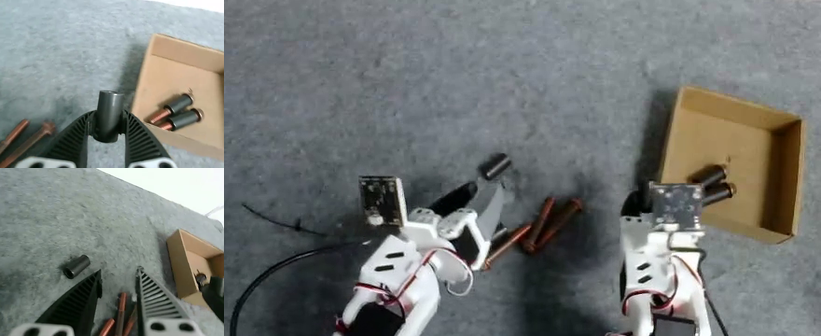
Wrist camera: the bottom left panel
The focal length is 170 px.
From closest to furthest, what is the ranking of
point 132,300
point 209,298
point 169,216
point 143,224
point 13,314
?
point 13,314 → point 209,298 → point 132,300 → point 143,224 → point 169,216

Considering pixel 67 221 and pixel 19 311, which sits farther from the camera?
pixel 67 221

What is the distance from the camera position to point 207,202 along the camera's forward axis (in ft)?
1.896

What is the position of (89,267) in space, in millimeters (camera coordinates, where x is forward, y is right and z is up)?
(227, -31, -21)

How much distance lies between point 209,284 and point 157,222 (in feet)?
0.717

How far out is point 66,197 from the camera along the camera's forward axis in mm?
284

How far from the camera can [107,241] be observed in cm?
27.3

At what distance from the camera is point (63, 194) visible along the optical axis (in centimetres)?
28.6

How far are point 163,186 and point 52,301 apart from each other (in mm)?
448

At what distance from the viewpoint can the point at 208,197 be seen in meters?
0.562

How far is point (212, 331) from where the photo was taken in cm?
27.2

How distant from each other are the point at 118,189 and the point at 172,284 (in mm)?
242

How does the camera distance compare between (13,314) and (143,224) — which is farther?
(143,224)

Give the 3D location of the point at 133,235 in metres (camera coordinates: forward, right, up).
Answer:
(0.321, 0.042, 0.032)

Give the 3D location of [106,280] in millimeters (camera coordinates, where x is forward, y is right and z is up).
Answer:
(229, -7, -39)

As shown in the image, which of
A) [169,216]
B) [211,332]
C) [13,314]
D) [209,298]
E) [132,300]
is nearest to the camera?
[13,314]

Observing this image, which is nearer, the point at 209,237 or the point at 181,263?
the point at 181,263

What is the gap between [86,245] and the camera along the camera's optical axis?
246 millimetres

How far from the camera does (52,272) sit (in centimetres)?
19.7

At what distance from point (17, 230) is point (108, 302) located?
0.468ft

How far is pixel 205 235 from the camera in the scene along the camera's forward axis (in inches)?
19.65

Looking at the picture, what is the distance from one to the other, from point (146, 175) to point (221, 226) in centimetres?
38.3

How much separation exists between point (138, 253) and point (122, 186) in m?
0.200
